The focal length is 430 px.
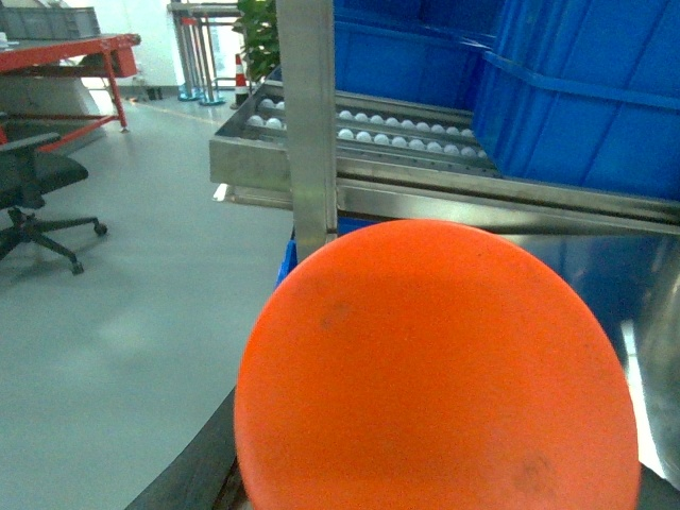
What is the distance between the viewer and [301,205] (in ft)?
2.079

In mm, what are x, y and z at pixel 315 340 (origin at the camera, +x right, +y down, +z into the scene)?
(-5, 12, 68)

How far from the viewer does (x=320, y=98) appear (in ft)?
1.803

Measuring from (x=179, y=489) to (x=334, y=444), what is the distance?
0.081ft

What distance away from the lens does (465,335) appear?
0.067 metres

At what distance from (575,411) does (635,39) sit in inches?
29.20

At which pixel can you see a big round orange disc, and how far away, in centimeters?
(437, 371), 6.6 centimeters

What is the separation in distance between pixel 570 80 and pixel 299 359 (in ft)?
2.336

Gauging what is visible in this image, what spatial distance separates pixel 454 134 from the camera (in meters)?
1.009

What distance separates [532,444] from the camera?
62mm

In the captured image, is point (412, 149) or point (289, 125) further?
point (412, 149)

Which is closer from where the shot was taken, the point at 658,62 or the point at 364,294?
the point at 364,294

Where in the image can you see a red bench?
(68, 53)

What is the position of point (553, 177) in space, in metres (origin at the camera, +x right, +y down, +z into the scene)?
(0.348, -0.146, 0.721)

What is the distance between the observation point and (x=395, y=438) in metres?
0.064

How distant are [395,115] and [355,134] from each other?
0.665ft

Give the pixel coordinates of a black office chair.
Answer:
(37, 197)

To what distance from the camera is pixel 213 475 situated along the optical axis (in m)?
0.067

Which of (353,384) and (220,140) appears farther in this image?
(220,140)

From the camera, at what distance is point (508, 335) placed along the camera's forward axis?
0.067m
